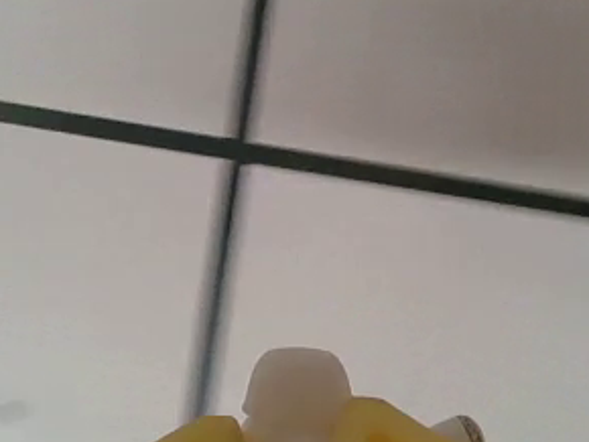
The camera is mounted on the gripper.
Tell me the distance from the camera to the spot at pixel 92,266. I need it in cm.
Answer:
15.2
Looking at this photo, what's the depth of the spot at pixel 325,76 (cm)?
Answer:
14.2
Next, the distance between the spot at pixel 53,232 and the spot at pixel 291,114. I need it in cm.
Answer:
5.1
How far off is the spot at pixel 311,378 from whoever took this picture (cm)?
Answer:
9.4
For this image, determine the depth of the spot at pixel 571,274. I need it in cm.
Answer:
14.5
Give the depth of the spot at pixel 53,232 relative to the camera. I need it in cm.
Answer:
15.2
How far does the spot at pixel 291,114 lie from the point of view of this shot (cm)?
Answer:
14.4
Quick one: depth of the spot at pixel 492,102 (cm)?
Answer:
14.1
